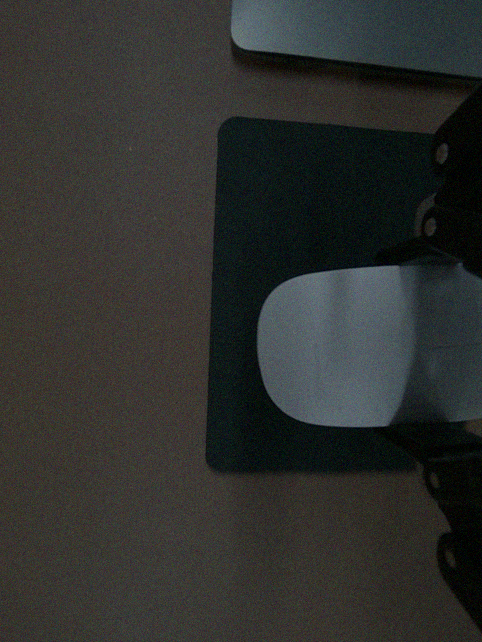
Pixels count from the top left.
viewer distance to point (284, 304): 15.4 centimetres
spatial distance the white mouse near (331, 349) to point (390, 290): 3.1 centimetres
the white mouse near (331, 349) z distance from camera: 15.0 centimetres
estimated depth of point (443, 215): 10.7 centimetres
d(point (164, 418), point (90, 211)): 12.2 centimetres
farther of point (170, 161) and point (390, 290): point (170, 161)
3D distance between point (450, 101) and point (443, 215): 17.4 centimetres
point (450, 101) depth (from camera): 23.1 centimetres
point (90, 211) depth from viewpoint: 21.0 centimetres
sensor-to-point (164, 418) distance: 22.3 centimetres
